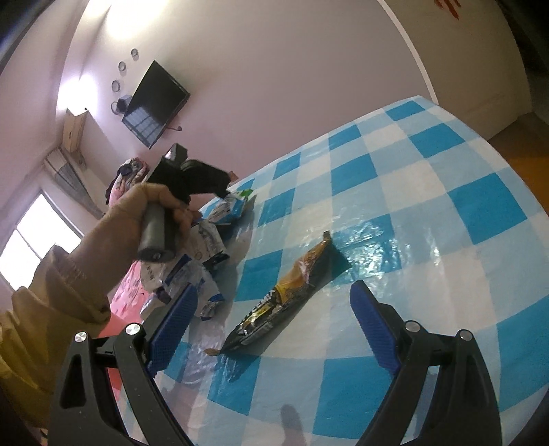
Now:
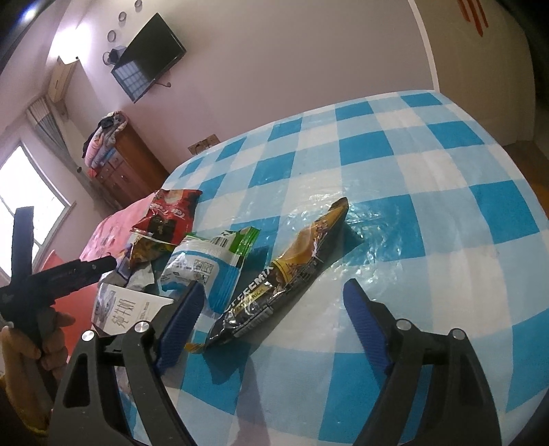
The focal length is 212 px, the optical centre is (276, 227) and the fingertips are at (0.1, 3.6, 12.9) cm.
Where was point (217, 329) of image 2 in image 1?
[230, 338]
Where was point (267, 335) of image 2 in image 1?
[268, 346]
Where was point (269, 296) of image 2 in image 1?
[269, 314]
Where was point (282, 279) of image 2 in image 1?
[280, 300]
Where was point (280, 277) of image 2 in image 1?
[279, 298]
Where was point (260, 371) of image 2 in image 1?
[263, 376]
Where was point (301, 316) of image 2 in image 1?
[296, 330]
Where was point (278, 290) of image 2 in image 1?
[276, 309]
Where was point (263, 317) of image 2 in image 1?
[264, 330]
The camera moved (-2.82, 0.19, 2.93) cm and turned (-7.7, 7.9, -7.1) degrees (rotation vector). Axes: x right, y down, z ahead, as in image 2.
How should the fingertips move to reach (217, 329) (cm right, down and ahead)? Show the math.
Match in image 1: (230, 338)
Lens distortion: too large to triangulate
Depth ≈ 12.6 cm
Right of the camera ≈ -3.9 cm
Down from the camera ≈ 6.8 cm
Offset = (right, down, depth) - fingertips = (-3.9, 6.8, 12.6) - (0.1, 3.6, 12.9) = (-4.0, 3.2, -0.3) cm
Between the fingers? no
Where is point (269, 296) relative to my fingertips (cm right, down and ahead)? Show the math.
Match in image 1: (269, 314)
Lens distortion: small
Corrected for the turn = (269, 314) rotated by (7.7, -7.9, 7.1) degrees = (232, 280)
Shift in x = 232 - 269 = -37 px
Pixels from centre = 232 - 276 = -44 px
Depth = (focal length · move right - pixels from centre · move ahead) / shift = (212 · (-2.82) - (-44) · 2.93) / (-37) = (-597.84 - (-128.92)) / (-37) = -468.92 / (-37) = 12.7 cm
Right of the camera ≈ -0.4 cm
Down from the camera ≈ 4.3 cm
Offset = (right, down, depth) - fingertips = (-0.4, 4.3, 12.7) - (0.1, 3.6, 12.9) = (-0.5, 0.7, -0.2) cm
Between the fingers? yes
